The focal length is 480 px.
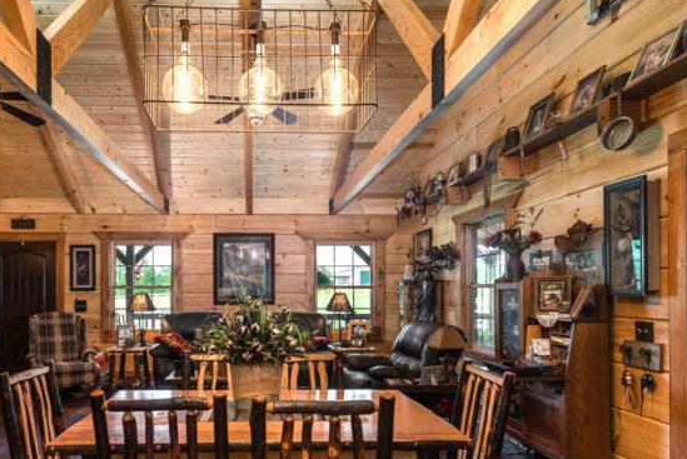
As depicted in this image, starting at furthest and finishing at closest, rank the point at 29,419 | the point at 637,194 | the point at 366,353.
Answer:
the point at 366,353, the point at 637,194, the point at 29,419

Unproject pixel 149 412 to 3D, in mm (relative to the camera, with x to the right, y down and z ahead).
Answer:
(-568, 534, 1271)

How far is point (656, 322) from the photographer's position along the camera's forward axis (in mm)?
2951

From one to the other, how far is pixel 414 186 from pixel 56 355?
17.2 feet

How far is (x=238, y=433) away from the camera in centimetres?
172

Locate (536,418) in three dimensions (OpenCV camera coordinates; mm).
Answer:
(1280, 1313, 3405)

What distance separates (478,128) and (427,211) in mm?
1368

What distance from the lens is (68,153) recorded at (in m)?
6.05

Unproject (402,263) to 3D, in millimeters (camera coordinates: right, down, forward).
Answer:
(822, 566, 7574)

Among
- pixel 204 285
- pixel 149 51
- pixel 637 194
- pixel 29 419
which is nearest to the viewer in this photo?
pixel 29 419

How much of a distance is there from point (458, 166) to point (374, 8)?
5.60ft

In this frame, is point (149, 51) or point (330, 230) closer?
point (149, 51)

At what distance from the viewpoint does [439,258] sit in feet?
19.2

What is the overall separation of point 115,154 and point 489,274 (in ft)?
12.6

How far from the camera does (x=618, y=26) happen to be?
3367mm

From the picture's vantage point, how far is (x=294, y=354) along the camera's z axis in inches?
92.2

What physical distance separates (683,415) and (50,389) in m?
3.19

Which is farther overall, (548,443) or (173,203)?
(173,203)

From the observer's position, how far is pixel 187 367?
2628mm

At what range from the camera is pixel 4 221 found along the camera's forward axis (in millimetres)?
6449

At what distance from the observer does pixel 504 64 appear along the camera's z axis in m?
4.82

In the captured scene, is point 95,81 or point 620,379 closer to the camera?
point 620,379

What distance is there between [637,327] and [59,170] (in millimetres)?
6447
